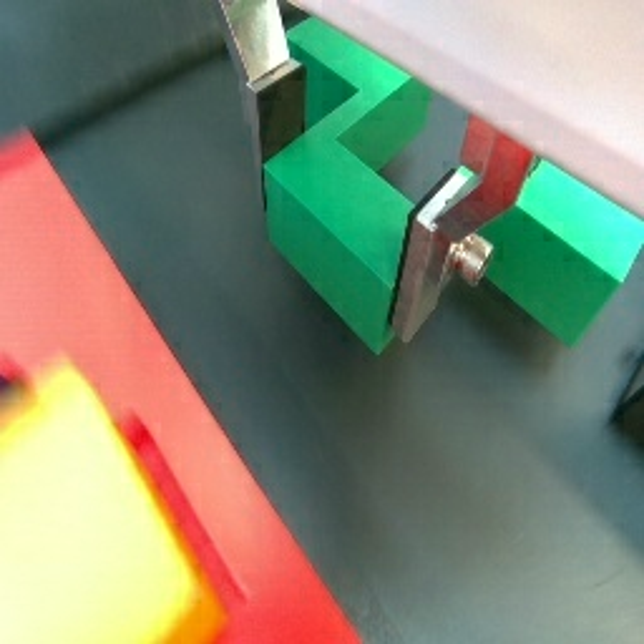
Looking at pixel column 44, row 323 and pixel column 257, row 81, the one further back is pixel column 257, row 81.
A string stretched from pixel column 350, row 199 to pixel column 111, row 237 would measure 12.1 cm.
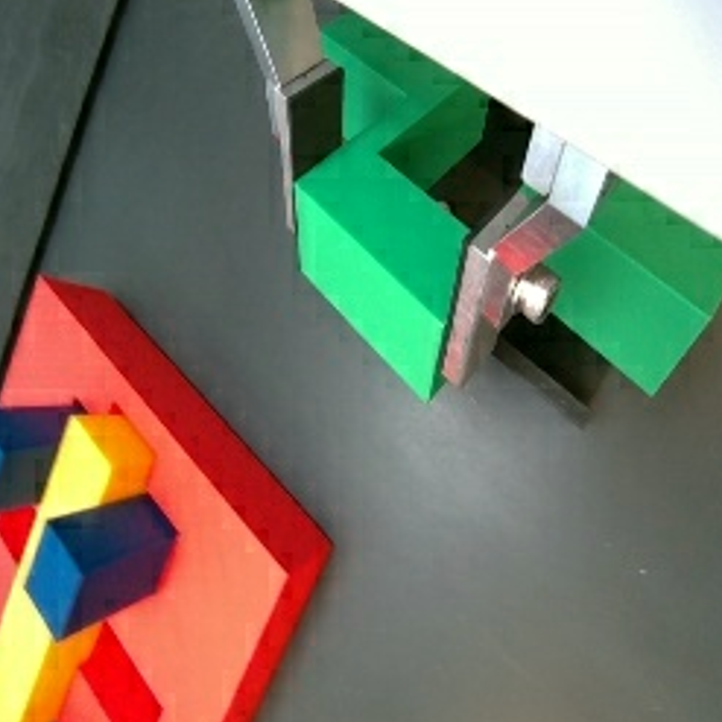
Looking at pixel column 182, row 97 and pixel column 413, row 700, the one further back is pixel column 182, row 97.
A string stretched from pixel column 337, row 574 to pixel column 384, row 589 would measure 2.9 cm.
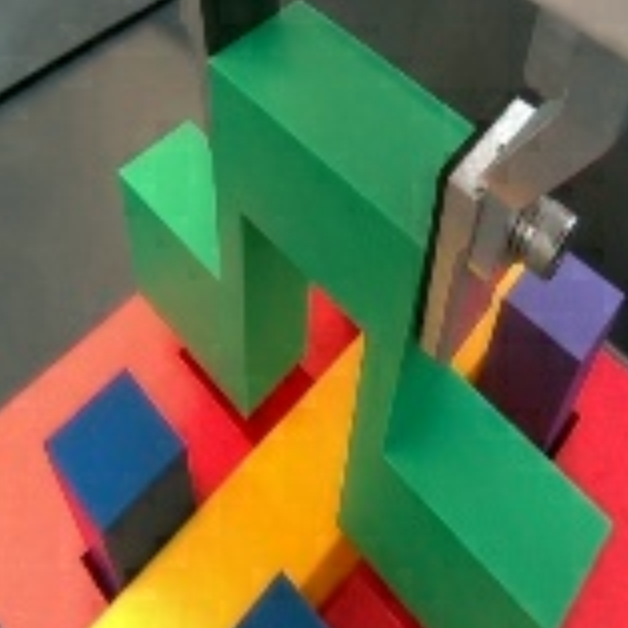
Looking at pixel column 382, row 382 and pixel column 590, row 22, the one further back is pixel column 382, row 382.
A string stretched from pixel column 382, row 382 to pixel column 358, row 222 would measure 3.2 cm.
